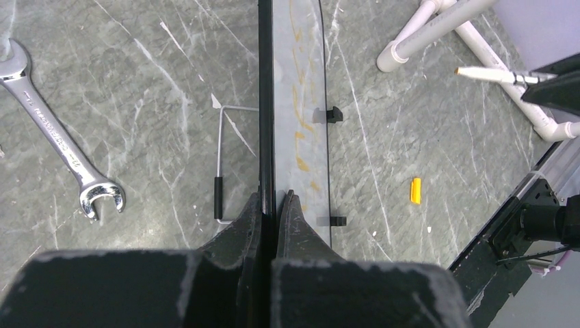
I'd like to know which is nearer the camera: the surface at column 111, row 151 or the surface at column 256, row 95. Format: JSON
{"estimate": "surface at column 111, row 151"}
Could you estimate how far the surface at column 481, row 208 is from the camera? (in centimeters) Format: JSON
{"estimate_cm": 52.7}
Tell me: the surface at column 198, row 305 or the surface at column 535, row 216, which is nearer the camera? Format: JSON
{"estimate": "surface at column 198, row 305"}
camera to the surface at column 115, row 104 distance pls
(in centimeters) Format: JSON
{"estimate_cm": 34.9}
